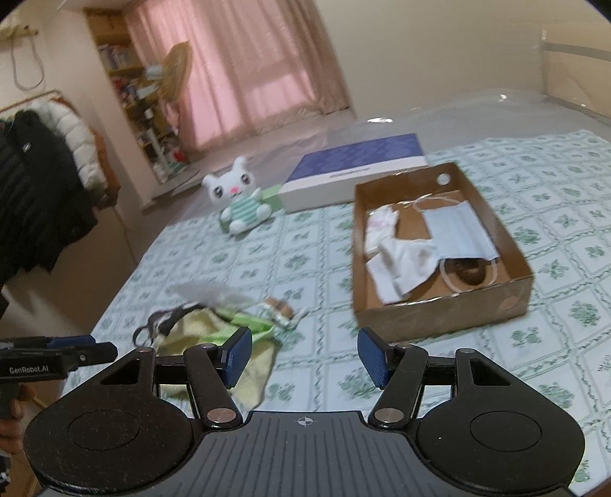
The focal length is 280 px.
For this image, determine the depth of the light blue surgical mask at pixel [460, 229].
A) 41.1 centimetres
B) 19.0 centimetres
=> A
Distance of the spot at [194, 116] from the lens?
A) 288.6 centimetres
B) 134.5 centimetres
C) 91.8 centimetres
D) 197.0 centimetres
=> D
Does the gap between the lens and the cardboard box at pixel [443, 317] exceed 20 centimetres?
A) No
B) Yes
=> B
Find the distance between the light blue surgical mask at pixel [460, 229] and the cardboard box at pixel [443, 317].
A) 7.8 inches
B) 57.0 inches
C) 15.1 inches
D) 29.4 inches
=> A
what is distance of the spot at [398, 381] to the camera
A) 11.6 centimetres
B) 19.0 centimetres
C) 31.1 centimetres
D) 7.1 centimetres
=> D
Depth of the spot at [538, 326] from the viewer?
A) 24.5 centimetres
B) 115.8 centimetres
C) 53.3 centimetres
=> A
